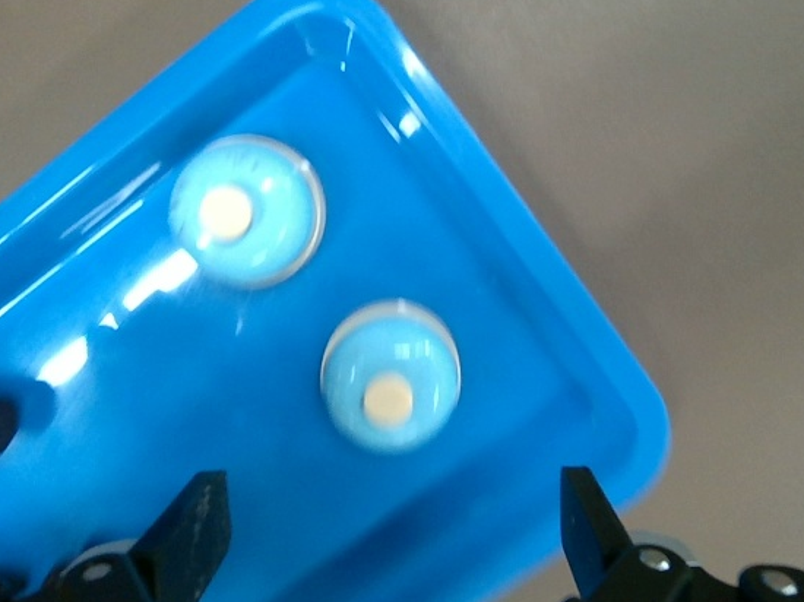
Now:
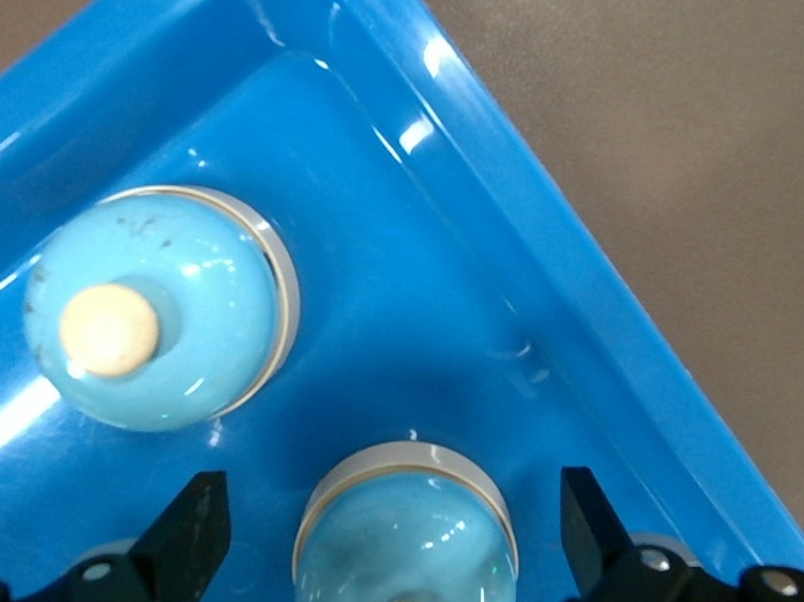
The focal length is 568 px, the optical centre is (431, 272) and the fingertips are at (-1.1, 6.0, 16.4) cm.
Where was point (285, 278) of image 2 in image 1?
[318, 196]
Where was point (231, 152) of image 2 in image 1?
[285, 119]
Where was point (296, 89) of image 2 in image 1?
[324, 82]
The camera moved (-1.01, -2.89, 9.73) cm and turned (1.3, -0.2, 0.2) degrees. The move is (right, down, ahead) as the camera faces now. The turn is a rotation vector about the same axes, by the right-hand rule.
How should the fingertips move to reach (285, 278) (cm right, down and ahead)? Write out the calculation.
Match in image 1: (318, 196)
Lens distortion: small
Without the rotation = (318, 196) rotated by (-1.3, 0.2, -0.2) degrees = (320, 210)
Parallax in y = 210 - 278 = -68 px
Pixels from centre = 210 - 272 = -62 px
Depth = (focal length * move down - pixels from centre * move ahead) / parallax = (568 * (-2.89) - (-62) * 9.73) / (-68) = (-1641.52 - (-603.26)) / (-68) = -1038.26 / (-68) = 15.3 cm
Right of the camera = (x - centre x) * depth / focal length = (285 - 431) * 15.3 / 568 = -3.9 cm
Down from the camera = (y - centre y) * depth / focal length = (278 - 272) * 15.3 / 568 = 0.2 cm
From the fingertips = (right, down, depth) - fingertips = (-3.9, 0.2, 15.3) - (-1.1, 6.0, 16.4) = (-2.8, -5.8, -1.1) cm
Between the fingers? no
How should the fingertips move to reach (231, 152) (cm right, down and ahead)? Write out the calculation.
Match in image 1: (285, 119)
Lens distortion: small
Without the rotation = (285, 119) rotated by (-1.3, 0.2, -0.2) degrees = (287, 133)
Parallax in x = 287 - 231 = 56 px
Pixels from centre = 287 - 431 = -144 px
Depth = (focal length * move right - pixels from centre * move ahead) / parallax = (568 * (-1.01) - (-144) * 9.73) / 56 = (-573.68 - (-1401.12)) / 56 = 827.44 / 56 = 14.8 cm
Right of the camera = (x - centre x) * depth / focal length = (231 - 431) * 14.8 / 568 = -5.2 cm
Down from the camera = (y - centre y) * depth / focal length = (152 - 272) * 14.8 / 568 = -3.1 cm
From the fingertips = (right, down, depth) - fingertips = (-5.2, -3.1, 14.8) - (-1.1, 6.0, 16.4) = (-4.1, -9.1, -1.6) cm
Between the fingers? no
